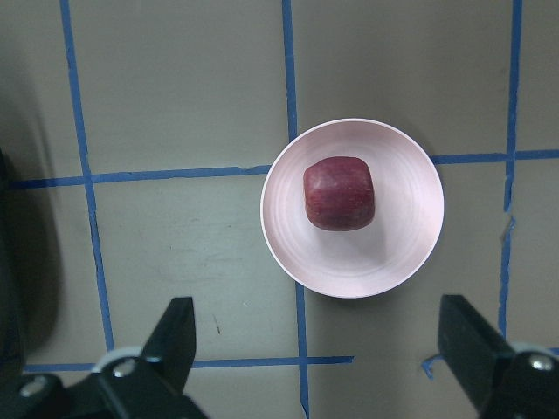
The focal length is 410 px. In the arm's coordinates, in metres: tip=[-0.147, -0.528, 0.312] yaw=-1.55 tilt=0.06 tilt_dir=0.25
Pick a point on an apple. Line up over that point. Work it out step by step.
Apple: at (338, 182)
Spot straight below the gripper: (307, 210)
Gap right in the image ≈ 0.030 m
Gap up in the image ≈ 0.027 m
Image right, in the arm's axes = (cos(yaw), sin(yaw)) = (cos(-1.55), sin(-1.55)) = (0.021, -1.000)
Image up, in the arm's axes = (-sin(yaw), cos(yaw)) = (1.000, 0.021)
Move = gap right · image right + gap up · image up = 0.030 · (0.021, -1.000) + 0.027 · (1.000, 0.021) = (0.028, -0.029) m
Target = tip + move = (-0.147, -0.528) + (0.028, -0.029) = (-0.119, -0.557) m
Length of the move = √(0.028² + (-0.029)²) = 0.040 m
Lined up before the move (within 0.02 m)? 0.040 ≥ 0.02, so no
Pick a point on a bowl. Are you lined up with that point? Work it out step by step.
Bowl: at (368, 261)
Spot straight below the gripper: (307, 210)
Gap right in the image ≈ 0.070 m
Gap up in the image ≈ -0.069 m
Image right, in the arm's axes = (cos(yaw), sin(yaw)) = (cos(-1.55), sin(-1.55)) = (0.021, -1.000)
Image up, in the arm's axes = (-sin(yaw), cos(yaw)) = (1.000, 0.021)
Move = gap right · image right + gap up · image up = 0.070 · (0.021, -1.000) + (-0.069) · (1.000, 0.021) = (-0.068, -0.071) m
Target = tip + move = (-0.147, -0.528) + (-0.068, -0.071) = (-0.215, -0.599) m
Length of the move = √((-0.068)² + (-0.071)²) = 0.098 m
Lined up (within 0.02 m)? 0.098 ≥ 0.02, so no
